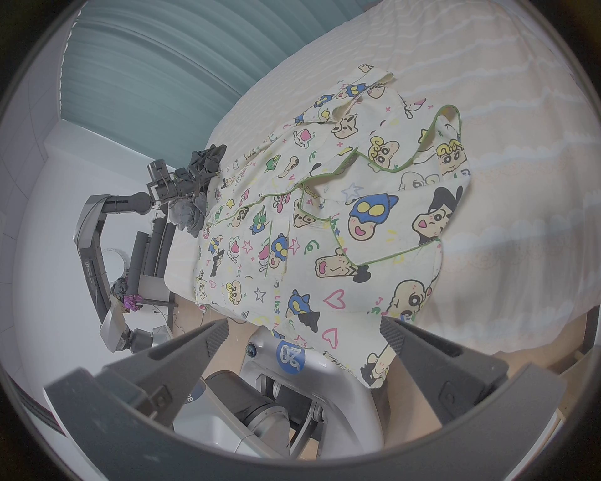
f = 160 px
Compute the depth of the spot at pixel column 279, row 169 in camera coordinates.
0.287 meters
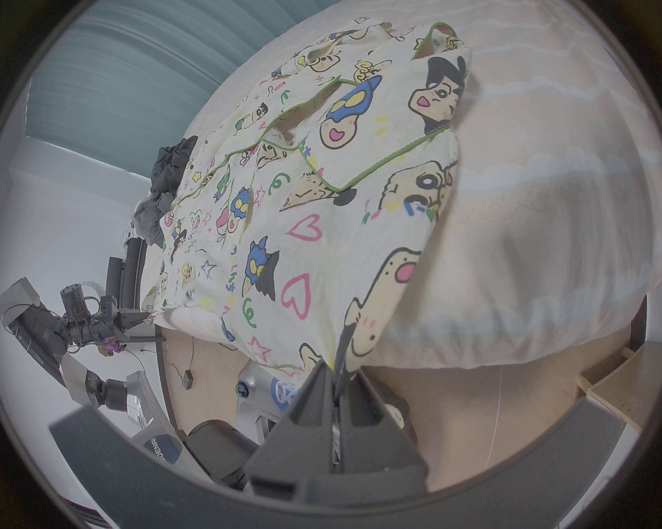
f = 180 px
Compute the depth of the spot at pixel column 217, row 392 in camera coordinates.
0.898 meters
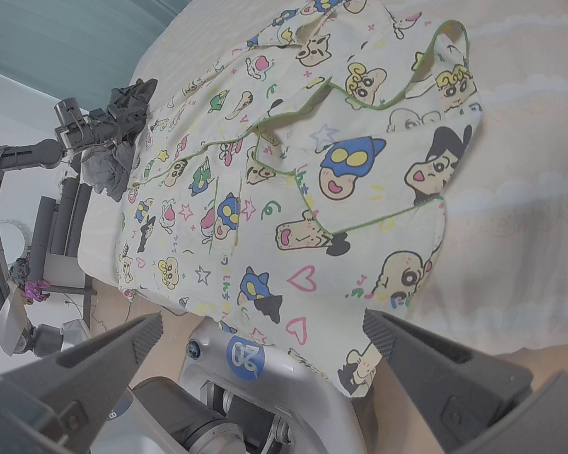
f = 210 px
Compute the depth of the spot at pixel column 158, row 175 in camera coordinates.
0.337 meters
